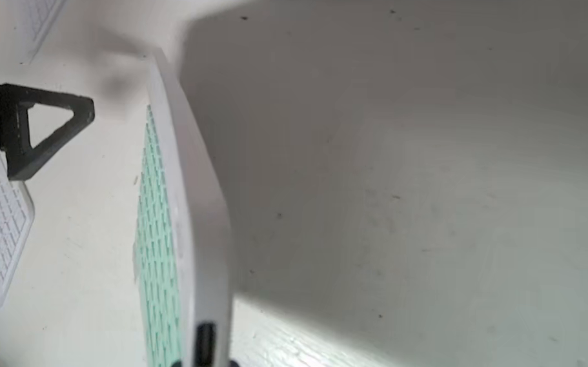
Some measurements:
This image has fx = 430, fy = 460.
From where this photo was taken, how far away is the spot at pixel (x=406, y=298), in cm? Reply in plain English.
Relative to the camera, the spot at pixel (x=406, y=298) sits at a depth of 21.5 cm.

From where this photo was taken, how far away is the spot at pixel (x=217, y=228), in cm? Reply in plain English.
Relative to the camera, the spot at pixel (x=217, y=228) sits at a depth of 7.5 cm.

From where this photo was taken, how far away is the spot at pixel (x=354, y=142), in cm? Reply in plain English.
Relative to the camera, the spot at pixel (x=354, y=142) sits at a depth of 22.6 cm.

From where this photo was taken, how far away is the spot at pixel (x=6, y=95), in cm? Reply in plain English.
Relative to the camera, the spot at pixel (x=6, y=95) sits at a depth of 27.2 cm.

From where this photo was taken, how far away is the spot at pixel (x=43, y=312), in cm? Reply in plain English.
Relative to the camera, the spot at pixel (x=43, y=312) sits at a depth of 41.2 cm.

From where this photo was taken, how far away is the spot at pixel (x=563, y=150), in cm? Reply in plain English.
Relative to the camera, the spot at pixel (x=563, y=150) sits at a depth of 18.2 cm.

